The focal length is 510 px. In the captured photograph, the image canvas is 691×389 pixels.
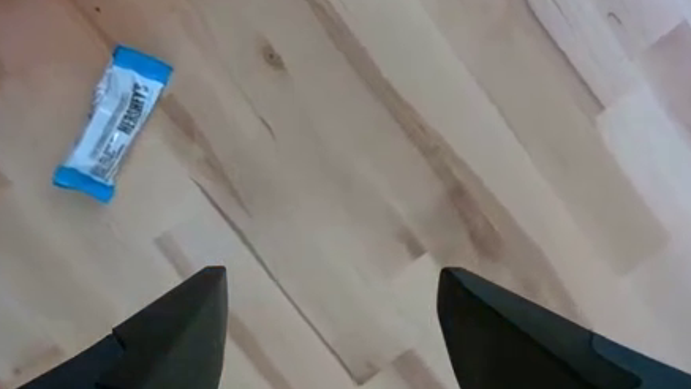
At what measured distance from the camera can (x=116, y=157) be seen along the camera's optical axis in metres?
0.286

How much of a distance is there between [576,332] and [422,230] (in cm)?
25.3

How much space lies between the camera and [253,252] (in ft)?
1.038

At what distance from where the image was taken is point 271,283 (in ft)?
1.046

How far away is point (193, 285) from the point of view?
0.305 ft

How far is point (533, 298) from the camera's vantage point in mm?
342

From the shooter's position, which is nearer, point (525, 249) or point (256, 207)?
point (256, 207)

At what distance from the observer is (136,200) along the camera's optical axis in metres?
0.305

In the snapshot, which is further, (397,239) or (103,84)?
(397,239)

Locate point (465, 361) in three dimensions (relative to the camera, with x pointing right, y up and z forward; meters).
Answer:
(0.022, -0.031, 0.096)

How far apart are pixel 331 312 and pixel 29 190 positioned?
0.658 feet

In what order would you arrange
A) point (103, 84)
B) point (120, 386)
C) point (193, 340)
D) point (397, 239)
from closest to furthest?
point (120, 386) → point (193, 340) → point (103, 84) → point (397, 239)

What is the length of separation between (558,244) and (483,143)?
0.083 m

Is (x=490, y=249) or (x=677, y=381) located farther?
(x=490, y=249)

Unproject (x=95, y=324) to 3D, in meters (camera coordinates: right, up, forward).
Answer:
(-0.156, -0.081, 0.305)

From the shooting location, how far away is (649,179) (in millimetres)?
347

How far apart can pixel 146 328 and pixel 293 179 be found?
24.5 cm

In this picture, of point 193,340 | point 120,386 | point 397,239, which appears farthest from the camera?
point 397,239

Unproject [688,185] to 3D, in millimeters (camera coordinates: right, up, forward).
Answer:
(221, 5, 351)

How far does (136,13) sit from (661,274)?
0.372 m

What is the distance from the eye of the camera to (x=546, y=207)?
34.0 cm

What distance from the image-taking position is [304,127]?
0.316m

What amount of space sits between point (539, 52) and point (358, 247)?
0.166m
